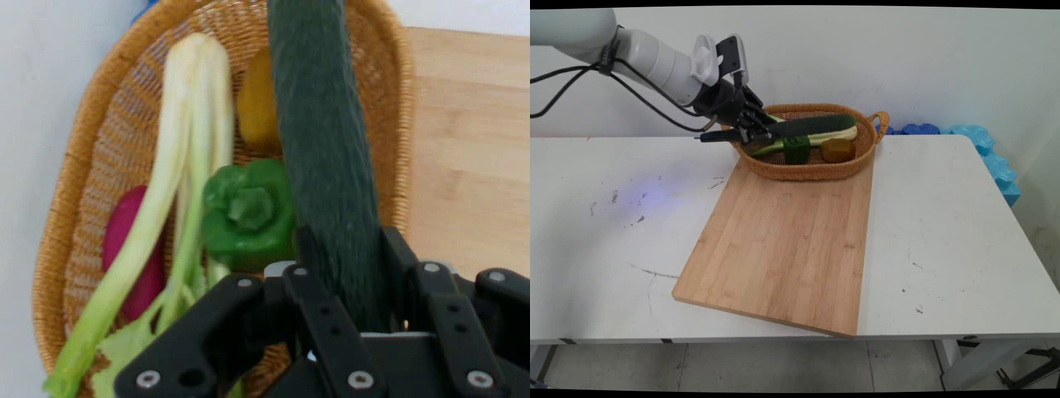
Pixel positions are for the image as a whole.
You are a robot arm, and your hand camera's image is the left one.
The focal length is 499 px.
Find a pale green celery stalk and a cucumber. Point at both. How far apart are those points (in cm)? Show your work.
Pale green celery stalk: pixel (178, 166), depth ≈ 38.5 cm
Cucumber: pixel (319, 158), depth ≈ 19.0 cm
Offset across the image ≈ 8.8 cm
Depth offset = 38.5 - 19.0 = 19.5 cm
Straight-line distance = √(offset across the image² + depth offset²) = √(8.8² + 19.5²) = 21.4 cm
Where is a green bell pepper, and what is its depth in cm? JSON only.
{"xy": [249, 211], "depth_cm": 31.1}
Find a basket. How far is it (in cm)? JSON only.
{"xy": [70, 208], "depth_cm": 39.1}
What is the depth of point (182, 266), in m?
0.362
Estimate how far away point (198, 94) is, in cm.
41.0
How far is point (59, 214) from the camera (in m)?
0.382
